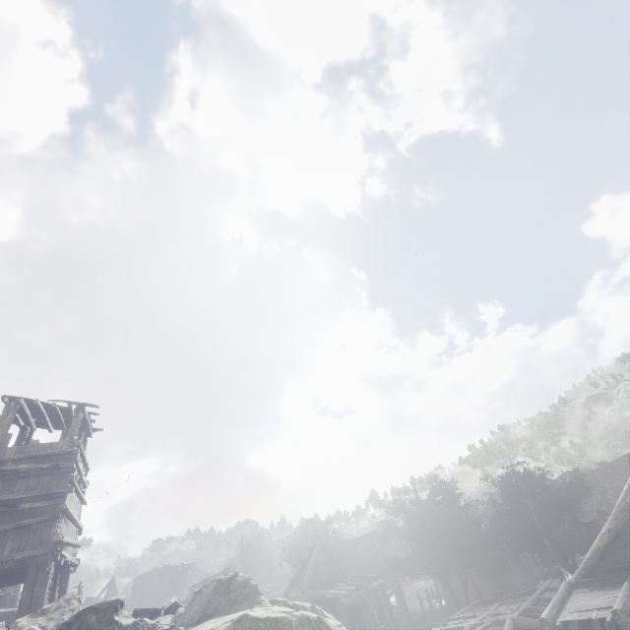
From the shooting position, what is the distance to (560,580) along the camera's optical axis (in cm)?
2123

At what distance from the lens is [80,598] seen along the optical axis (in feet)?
27.9

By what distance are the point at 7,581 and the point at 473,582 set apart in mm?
29557

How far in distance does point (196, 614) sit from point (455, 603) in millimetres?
34277

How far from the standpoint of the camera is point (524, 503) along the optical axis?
89.7 feet

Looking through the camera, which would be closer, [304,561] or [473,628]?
[473,628]

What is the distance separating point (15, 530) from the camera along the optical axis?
35.8 feet

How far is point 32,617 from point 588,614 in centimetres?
1527

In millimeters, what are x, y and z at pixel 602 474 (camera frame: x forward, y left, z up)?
(55344, -50588, -28104)

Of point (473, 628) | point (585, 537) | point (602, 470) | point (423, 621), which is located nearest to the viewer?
point (473, 628)

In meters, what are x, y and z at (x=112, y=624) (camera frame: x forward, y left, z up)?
(4.63, 2.97, -4.55)

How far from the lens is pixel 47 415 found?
14.9 meters

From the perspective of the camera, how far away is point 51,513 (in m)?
11.4

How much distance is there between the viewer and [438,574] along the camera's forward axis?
29.7m

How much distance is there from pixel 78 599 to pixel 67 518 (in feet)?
17.0

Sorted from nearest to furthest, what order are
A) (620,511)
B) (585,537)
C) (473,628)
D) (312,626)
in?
(312,626) < (620,511) < (473,628) < (585,537)

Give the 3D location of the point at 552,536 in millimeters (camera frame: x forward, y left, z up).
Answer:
(25234, -19044, -17782)

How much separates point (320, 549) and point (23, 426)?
2350cm

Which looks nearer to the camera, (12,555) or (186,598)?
(12,555)

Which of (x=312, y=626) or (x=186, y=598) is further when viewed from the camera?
(x=186, y=598)

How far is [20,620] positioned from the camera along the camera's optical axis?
26.7 ft

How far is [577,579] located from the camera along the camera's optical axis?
10891 mm

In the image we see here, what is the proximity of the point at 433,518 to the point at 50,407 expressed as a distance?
34.5m
